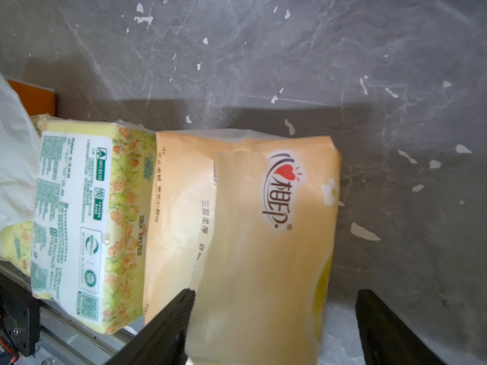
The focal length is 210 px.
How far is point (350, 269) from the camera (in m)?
0.123
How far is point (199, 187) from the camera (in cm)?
9.9
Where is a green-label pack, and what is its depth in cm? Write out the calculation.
Pixel: (79, 221)
Edge pixels: (83, 323), (99, 122)
Apparent span = √((99 - 83)² + (323 - 122)²) = 202 px
True span ≈ 11.8 cm
Depth = focal length × true span / apparent span = 210 × 11.8 / 202 = 12.3 cm
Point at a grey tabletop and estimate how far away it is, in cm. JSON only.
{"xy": [449, 126], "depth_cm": 10.3}
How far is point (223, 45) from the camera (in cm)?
14.9
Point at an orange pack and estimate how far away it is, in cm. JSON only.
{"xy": [33, 96], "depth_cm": 20.9}
